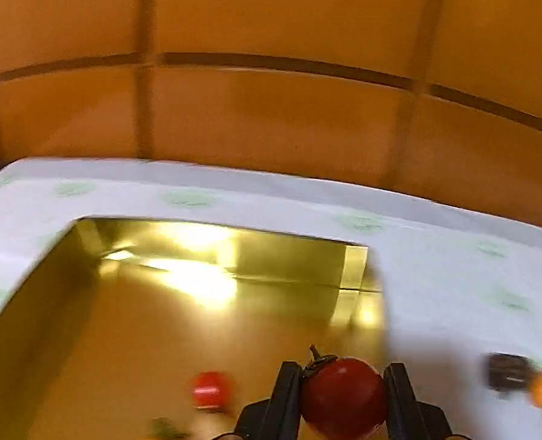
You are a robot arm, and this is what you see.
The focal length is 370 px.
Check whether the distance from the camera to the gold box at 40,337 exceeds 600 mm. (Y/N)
N.
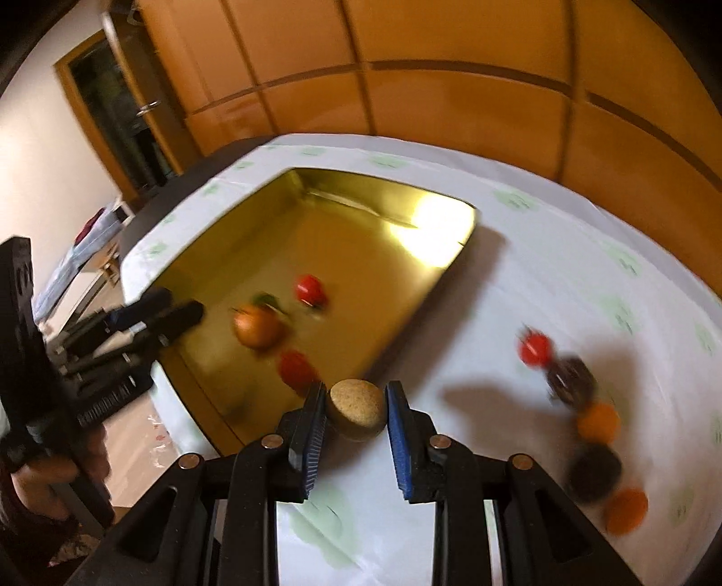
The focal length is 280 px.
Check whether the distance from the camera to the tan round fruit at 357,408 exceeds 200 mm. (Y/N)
N.
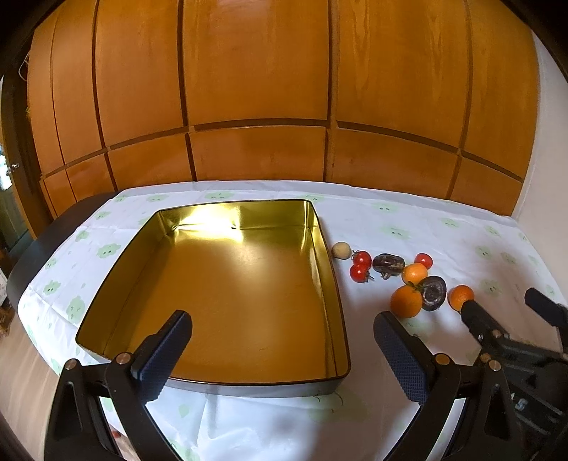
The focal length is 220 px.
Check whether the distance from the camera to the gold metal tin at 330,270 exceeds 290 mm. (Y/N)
N.
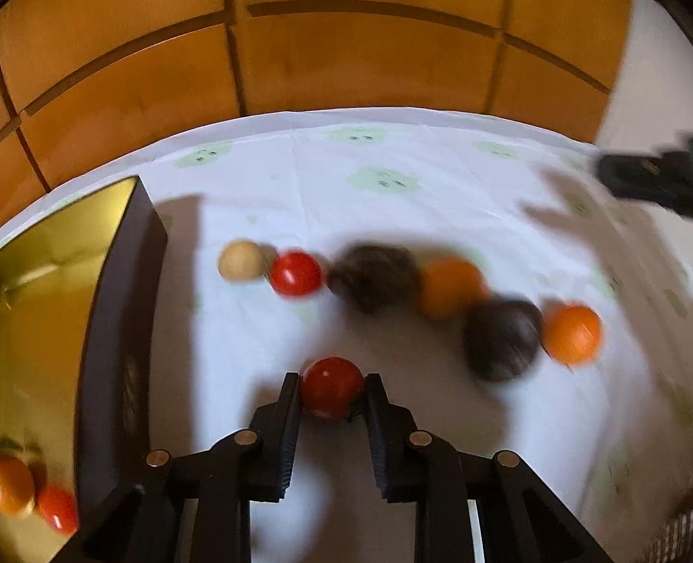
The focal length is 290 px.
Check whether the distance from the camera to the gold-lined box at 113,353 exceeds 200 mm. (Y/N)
N.
